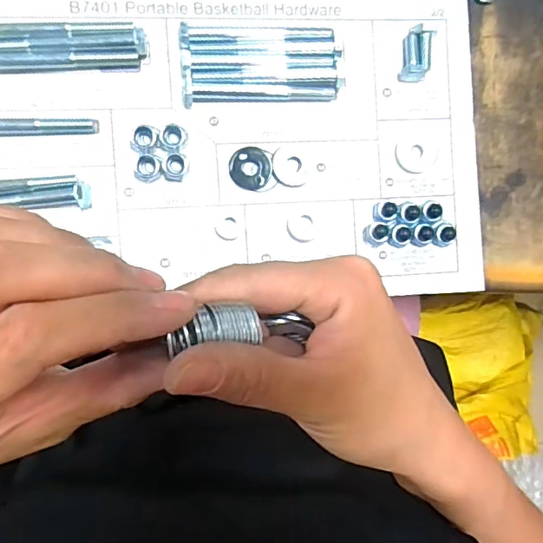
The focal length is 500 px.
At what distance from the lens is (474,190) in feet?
1.241

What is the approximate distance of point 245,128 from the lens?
14.24 inches

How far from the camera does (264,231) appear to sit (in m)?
0.363

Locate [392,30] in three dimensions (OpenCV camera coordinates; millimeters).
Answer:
(89, -177, 369)

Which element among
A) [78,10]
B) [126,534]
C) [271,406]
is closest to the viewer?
[271,406]

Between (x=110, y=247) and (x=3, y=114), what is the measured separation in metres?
0.110

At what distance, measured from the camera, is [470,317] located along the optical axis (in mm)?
919

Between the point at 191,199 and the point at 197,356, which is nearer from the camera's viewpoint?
the point at 197,356

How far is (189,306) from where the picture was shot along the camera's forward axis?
154 mm

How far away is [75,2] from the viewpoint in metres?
0.350

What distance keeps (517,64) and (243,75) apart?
21.2cm

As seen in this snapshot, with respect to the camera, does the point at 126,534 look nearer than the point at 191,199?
Yes

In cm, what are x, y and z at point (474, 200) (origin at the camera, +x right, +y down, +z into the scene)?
(15.5, -5.4, 37.8)

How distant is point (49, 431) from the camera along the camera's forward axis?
17.1 cm

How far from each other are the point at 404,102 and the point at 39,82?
0.257m

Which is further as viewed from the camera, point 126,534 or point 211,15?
point 211,15

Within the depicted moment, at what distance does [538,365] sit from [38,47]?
4.032 ft

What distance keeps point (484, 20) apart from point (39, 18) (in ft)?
1.048

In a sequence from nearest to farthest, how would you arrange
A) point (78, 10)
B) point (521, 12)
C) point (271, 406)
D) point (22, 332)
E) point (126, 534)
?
1. point (22, 332)
2. point (271, 406)
3. point (126, 534)
4. point (78, 10)
5. point (521, 12)

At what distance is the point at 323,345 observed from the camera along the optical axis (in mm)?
178

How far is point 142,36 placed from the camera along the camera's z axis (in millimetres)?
345

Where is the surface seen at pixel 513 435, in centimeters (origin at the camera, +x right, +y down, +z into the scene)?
(48.6, 32.8, 98.7)

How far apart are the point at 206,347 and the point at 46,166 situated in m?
0.254
